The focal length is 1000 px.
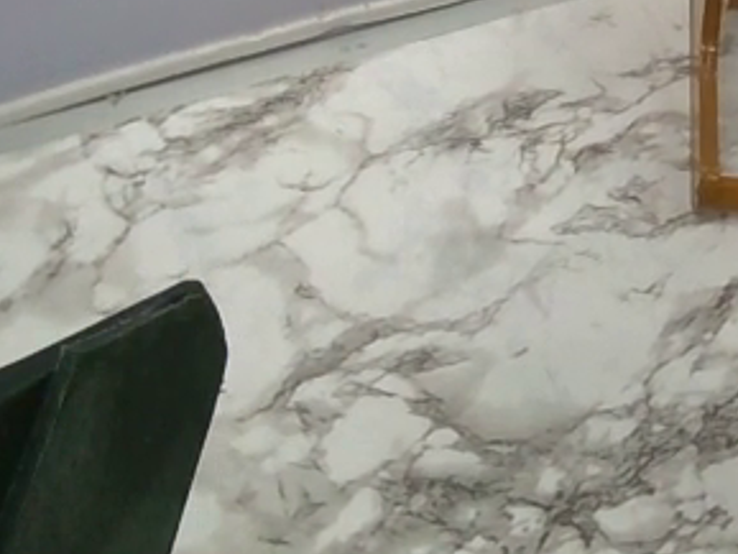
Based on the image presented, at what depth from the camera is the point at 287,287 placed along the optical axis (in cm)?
60.1

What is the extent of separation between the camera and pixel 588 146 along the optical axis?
23.97 inches

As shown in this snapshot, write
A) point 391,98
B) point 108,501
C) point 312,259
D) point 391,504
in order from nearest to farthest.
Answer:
1. point 108,501
2. point 391,504
3. point 312,259
4. point 391,98

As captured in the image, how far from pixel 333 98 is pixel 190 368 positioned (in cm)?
52.6

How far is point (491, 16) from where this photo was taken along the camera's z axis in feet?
2.19

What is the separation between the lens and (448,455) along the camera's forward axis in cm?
54.2

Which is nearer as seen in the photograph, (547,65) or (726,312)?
(726,312)

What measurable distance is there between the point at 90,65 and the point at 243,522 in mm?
322

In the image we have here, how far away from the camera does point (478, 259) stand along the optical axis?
58.8cm

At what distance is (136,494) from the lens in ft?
0.42

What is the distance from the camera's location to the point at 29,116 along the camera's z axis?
2.258ft

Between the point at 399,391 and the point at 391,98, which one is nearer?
the point at 399,391

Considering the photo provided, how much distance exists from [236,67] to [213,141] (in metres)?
0.06

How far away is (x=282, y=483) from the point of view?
552 millimetres

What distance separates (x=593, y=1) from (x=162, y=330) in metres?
0.58

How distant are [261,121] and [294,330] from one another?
14.8cm

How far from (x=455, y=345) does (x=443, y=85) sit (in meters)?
0.18

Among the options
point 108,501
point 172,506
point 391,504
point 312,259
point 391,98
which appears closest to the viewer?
point 108,501

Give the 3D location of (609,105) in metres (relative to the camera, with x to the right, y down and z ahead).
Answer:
(0.152, -0.109, 0.619)

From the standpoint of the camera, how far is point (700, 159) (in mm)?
548

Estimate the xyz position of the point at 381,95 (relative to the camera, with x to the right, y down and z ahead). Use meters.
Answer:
(0.009, -0.117, 0.650)

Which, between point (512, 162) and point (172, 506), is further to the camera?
point (512, 162)

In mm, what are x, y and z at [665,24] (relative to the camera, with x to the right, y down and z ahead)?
(197, -169, 640)
